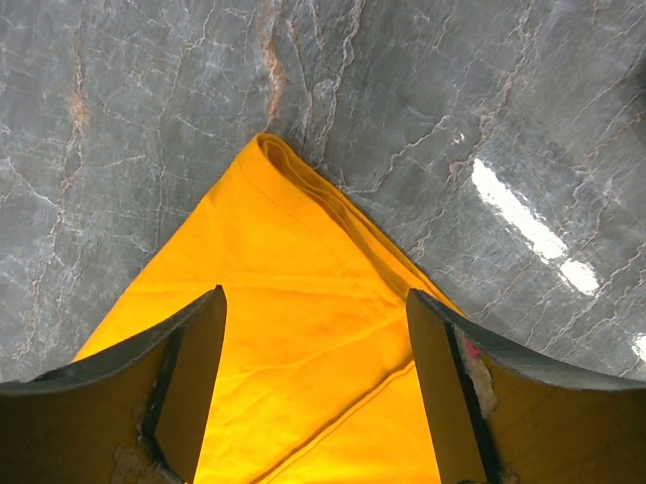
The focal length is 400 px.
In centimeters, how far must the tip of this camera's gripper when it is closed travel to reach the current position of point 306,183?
6.4

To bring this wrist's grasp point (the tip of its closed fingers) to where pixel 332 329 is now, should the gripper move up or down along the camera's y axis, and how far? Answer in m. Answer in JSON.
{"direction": "down", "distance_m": 0.025}

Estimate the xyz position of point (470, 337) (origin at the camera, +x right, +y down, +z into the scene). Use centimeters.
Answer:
(3.6, 2.3, 9.5)

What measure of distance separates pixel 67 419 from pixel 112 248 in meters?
0.200

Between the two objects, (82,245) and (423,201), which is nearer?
(423,201)

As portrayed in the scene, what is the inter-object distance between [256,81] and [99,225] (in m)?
0.128

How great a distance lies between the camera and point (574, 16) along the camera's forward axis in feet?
0.500

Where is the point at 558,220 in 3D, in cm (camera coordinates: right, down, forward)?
(10.7, -1.0, 17.5)

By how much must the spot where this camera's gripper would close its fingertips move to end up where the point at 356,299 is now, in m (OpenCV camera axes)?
(0.020, 0.008, 0.050)

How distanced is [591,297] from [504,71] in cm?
11.1

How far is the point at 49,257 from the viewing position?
0.246 m

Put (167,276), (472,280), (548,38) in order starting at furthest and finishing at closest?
(167,276)
(472,280)
(548,38)

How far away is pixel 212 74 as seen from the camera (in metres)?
0.190

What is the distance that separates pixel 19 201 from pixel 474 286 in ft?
0.878

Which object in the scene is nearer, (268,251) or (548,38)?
(548,38)

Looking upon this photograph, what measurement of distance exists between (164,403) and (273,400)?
6.25 inches

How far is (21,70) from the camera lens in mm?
211

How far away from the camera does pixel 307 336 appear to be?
0.214m

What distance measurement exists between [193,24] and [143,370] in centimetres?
16.8

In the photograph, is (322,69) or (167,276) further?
(167,276)

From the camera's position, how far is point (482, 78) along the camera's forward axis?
0.165 m

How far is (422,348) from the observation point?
0.128m

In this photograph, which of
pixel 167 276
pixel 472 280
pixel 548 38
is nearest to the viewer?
pixel 548 38

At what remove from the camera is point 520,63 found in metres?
0.161

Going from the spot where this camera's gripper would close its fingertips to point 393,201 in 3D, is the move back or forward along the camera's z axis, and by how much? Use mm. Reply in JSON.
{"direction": "forward", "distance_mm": 40}

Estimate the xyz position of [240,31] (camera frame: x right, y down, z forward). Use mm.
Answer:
(-37, -98, 181)

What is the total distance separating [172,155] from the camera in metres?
0.207
